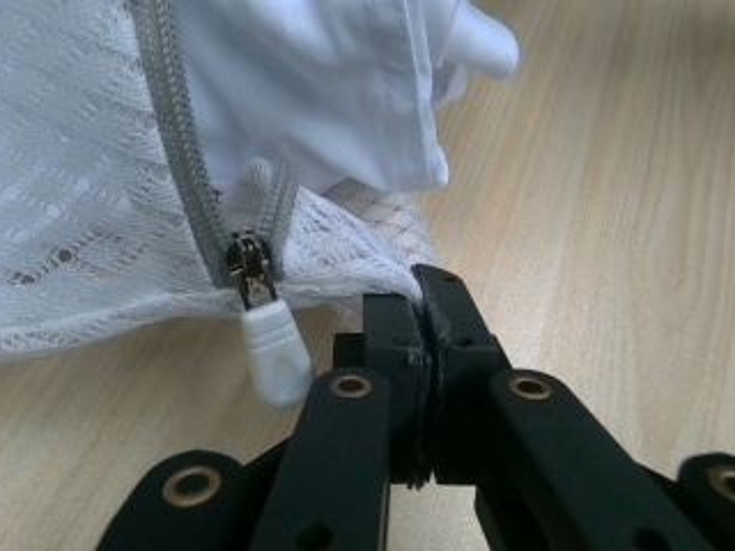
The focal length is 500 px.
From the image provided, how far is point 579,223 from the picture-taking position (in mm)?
158

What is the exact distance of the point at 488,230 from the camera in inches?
5.89

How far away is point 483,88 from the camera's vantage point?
6.91 inches

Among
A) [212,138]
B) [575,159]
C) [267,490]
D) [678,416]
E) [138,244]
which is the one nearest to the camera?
[267,490]

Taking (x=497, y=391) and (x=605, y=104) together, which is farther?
(x=605, y=104)

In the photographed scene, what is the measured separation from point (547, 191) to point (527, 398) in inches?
4.31

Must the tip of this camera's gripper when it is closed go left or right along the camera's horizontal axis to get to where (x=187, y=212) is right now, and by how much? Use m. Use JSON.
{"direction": "left", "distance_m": 0.040}

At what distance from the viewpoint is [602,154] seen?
17.3 cm

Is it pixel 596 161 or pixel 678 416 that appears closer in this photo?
pixel 678 416

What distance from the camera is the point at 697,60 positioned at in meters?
0.21

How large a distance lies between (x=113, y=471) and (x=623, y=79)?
21.3cm

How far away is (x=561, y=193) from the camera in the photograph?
6.37 inches

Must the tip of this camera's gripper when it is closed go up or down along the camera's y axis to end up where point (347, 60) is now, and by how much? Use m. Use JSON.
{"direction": "up", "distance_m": 0.054}

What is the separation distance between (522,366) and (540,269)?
31mm

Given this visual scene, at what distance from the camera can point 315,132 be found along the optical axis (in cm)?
10.3

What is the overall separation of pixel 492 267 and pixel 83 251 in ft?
0.34

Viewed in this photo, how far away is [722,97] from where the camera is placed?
202mm

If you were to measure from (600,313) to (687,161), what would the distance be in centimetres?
8.0

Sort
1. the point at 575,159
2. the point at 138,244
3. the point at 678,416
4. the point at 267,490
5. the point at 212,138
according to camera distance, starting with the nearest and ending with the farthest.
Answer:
the point at 267,490 < the point at 138,244 < the point at 212,138 < the point at 678,416 < the point at 575,159

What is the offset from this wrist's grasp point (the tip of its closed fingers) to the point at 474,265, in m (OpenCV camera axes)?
(0.022, -0.011, 0.030)

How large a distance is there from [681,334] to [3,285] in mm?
170

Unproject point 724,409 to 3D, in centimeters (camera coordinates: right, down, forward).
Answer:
(10.0, 3.8, 13.9)

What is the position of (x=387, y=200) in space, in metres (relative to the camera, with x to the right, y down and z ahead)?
(0.005, -0.019, 0.127)

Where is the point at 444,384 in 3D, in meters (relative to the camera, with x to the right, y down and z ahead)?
(0.012, 0.017, 0.076)

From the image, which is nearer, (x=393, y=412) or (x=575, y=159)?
(x=393, y=412)

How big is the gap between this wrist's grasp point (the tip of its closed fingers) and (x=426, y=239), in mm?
21

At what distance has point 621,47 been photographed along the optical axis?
203 mm
